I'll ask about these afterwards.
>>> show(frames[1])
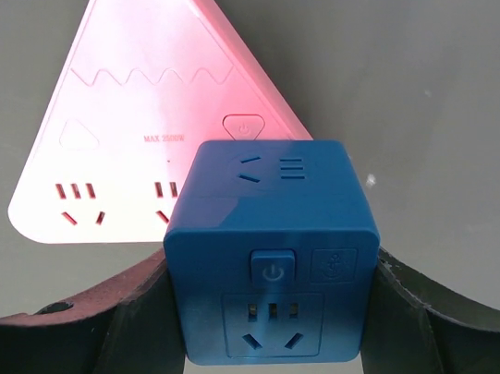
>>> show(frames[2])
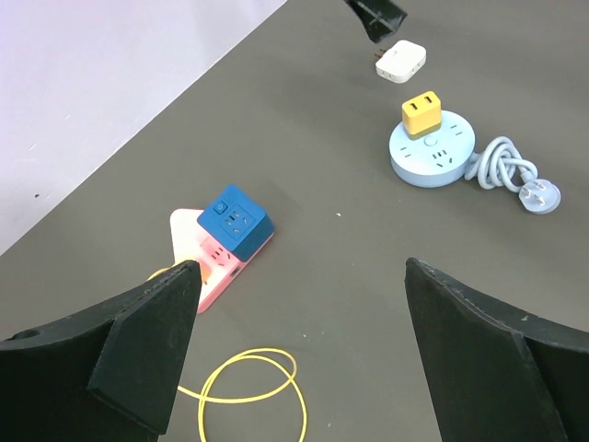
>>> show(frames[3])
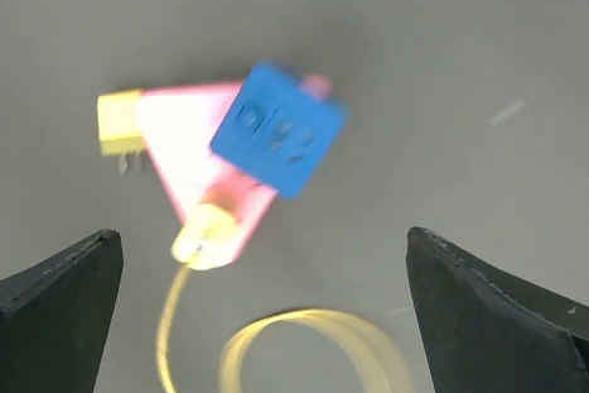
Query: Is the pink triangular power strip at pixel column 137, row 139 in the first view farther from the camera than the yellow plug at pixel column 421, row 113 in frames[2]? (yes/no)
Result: no
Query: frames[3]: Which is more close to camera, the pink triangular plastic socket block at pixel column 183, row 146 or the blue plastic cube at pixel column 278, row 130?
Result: blue plastic cube
